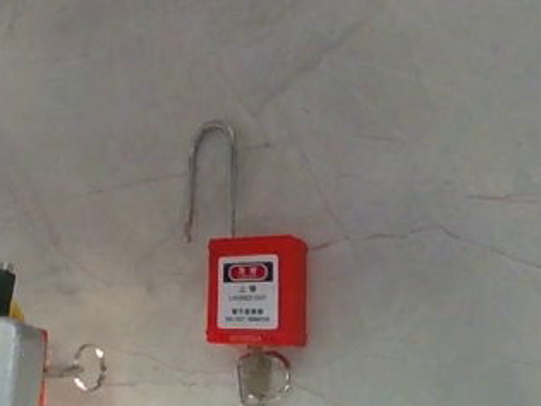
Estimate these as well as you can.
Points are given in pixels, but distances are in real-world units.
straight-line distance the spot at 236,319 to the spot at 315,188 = 0.066 m
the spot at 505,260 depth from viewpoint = 0.267 m
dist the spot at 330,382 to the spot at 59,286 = 0.152 m
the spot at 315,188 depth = 0.301 m
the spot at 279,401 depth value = 0.290 m
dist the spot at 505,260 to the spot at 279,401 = 0.106 m
